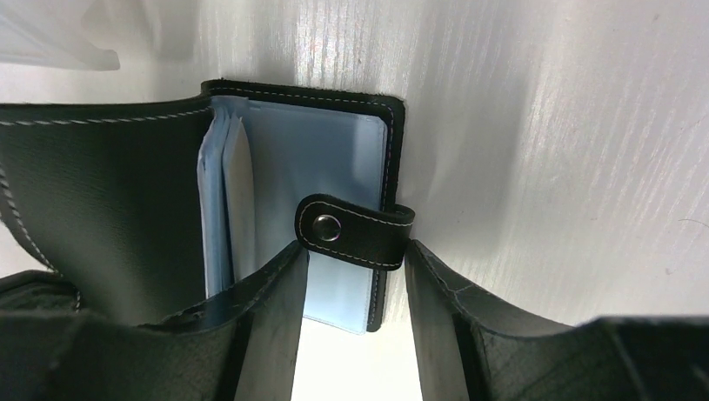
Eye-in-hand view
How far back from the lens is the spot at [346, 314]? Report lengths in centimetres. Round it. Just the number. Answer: 17
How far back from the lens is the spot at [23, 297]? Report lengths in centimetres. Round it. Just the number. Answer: 11
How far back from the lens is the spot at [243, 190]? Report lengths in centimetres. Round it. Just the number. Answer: 14
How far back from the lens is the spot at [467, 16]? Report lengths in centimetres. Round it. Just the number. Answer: 11
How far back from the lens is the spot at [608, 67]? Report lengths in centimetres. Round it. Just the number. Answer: 11
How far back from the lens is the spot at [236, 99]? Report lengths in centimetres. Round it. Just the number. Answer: 14
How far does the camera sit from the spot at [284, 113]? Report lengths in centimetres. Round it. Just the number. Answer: 13
